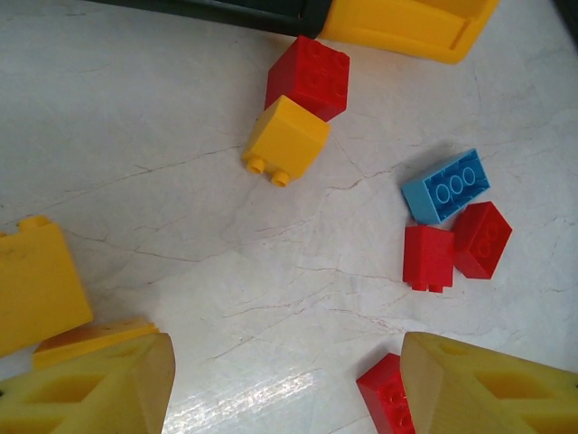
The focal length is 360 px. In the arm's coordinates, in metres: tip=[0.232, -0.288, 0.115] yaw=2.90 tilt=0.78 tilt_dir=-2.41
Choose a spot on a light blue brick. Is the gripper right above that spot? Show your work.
Light blue brick: at (448, 186)
Going straight down, the gripper lands at: (191, 317)
Gap right in the image ~ 0.164 m
Gap up in the image ~ 0.079 m
Image right, in the arm's axes = (cos(yaw), sin(yaw)) = (cos(2.90), sin(2.90)) = (-0.971, 0.239)
Image up, in the arm's axes = (-sin(yaw), cos(yaw)) = (-0.239, -0.971)
Move = gap right * image right + gap up * image up = 0.164 * (-0.971, 0.239) + 0.079 * (-0.239, -0.971) = (-0.178, -0.038) m
Goal = tip + move = (0.232, -0.288) + (-0.178, -0.038) = (0.054, -0.326) m
Length of the move = sqrt((-0.178)**2 + (-0.038)**2) = 0.182 m
Lined up (within 0.02 m)? 0.182 >= 0.02, so no
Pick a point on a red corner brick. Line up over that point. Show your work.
Red corner brick: at (384, 392)
Going straight down, the gripper lands at: (191, 317)
Gap right in the image ~ 0.107 m
Gap up in the image ~ -0.046 m
Image right, in the arm's axes = (cos(yaw), sin(yaw)) = (cos(2.90), sin(2.90)) = (-0.971, 0.239)
Image up, in the arm's axes = (-sin(yaw), cos(yaw)) = (-0.239, -0.971)
Move = gap right * image right + gap up * image up = 0.107 * (-0.971, 0.239) + (-0.046) * (-0.239, -0.971) = (-0.093, 0.070) m
Goal = tip + move = (0.232, -0.288) + (-0.093, 0.070) = (0.139, -0.218) m
Length of the move = sqrt((-0.093)**2 + 0.070**2) = 0.116 m
Lined up before the move (within 0.02 m)? 0.116 >= 0.02, so no
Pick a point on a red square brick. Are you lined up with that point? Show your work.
Red square brick: at (310, 78)
Going straight down, the gripper lands at: (191, 317)
Gap right in the image ~ 0.043 m
Gap up in the image ~ 0.118 m
Image right, in the arm's axes = (cos(yaw), sin(yaw)) = (cos(2.90), sin(2.90)) = (-0.971, 0.239)
Image up, in the arm's axes = (-sin(yaw), cos(yaw)) = (-0.239, -0.971)
Move = gap right * image right + gap up * image up = 0.043 * (-0.971, 0.239) + 0.118 * (-0.239, -0.971) = (-0.070, -0.104) m
Goal = tip + move = (0.232, -0.288) + (-0.070, -0.104) = (0.162, -0.392) m
Length of the move = sqrt((-0.070)**2 + (-0.104)**2) = 0.125 m
Lined up (within 0.02 m)? 0.125 >= 0.02, so no
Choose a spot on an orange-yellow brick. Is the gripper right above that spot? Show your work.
Orange-yellow brick: at (285, 137)
Going straight down, the gripper lands at: (191, 317)
Gap right in the image ~ 0.037 m
Gap up in the image ~ 0.089 m
Image right, in the arm's axes = (cos(yaw), sin(yaw)) = (cos(2.90), sin(2.90)) = (-0.971, 0.239)
Image up, in the arm's axes = (-sin(yaw), cos(yaw)) = (-0.239, -0.971)
Move = gap right * image right + gap up * image up = 0.037 * (-0.971, 0.239) + 0.089 * (-0.239, -0.971) = (-0.057, -0.078) m
Goal = tip + move = (0.232, -0.288) + (-0.057, -0.078) = (0.175, -0.366) m
Length of the move = sqrt((-0.057)**2 + (-0.078)**2) = 0.097 m
Lined up (within 0.02 m)? 0.097 >= 0.02, so no
